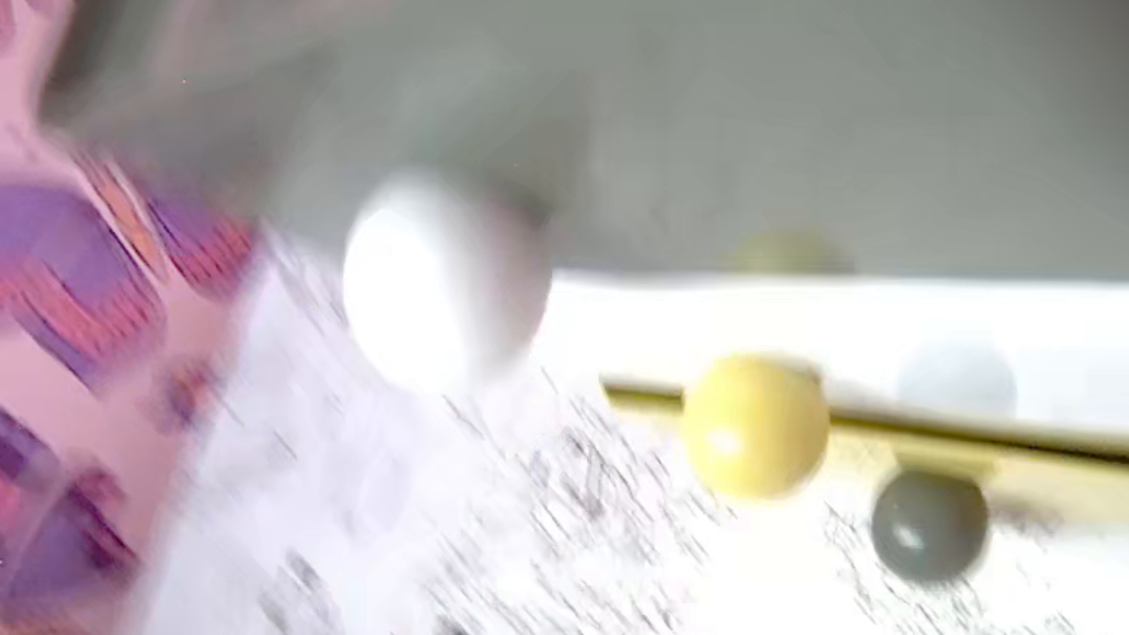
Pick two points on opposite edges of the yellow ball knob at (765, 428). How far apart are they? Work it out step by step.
Physical size ~ 2.8 cm
Endpoints: (681, 428), (829, 428)
Size in the image = 829 - 681 = 148 px
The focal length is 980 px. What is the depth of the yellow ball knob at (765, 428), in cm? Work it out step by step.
Depth = focal length * physical size / size in the image = 980 * 2.8 / 148 = 18.5 cm
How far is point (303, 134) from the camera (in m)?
0.13
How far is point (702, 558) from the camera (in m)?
0.33
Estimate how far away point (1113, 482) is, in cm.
19.1
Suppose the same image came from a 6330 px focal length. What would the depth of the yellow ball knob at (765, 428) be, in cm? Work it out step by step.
Depth = focal length * physical size / size in the image = 6330 * 2.8 / 148 = 119.8 cm
